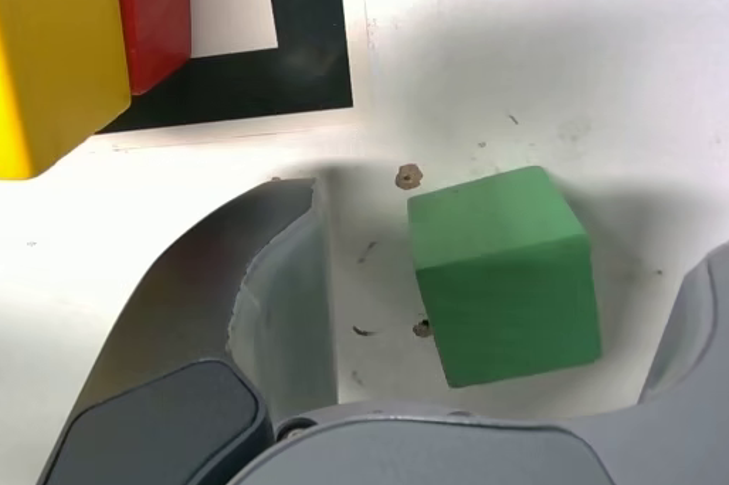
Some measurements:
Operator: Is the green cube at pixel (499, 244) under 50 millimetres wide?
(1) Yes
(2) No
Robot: 1
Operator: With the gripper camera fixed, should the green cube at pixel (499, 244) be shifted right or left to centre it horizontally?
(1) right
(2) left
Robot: 2
